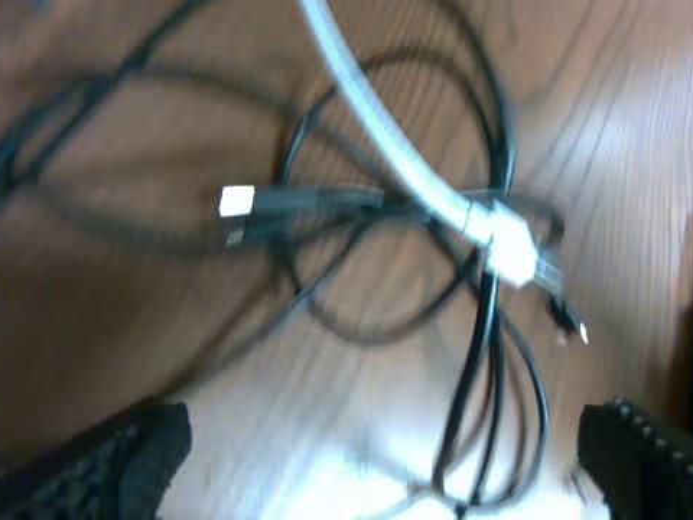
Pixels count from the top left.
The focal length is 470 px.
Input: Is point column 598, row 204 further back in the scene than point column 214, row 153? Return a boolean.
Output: True
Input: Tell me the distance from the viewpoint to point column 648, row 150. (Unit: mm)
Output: 332
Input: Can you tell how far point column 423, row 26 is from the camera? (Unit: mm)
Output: 271
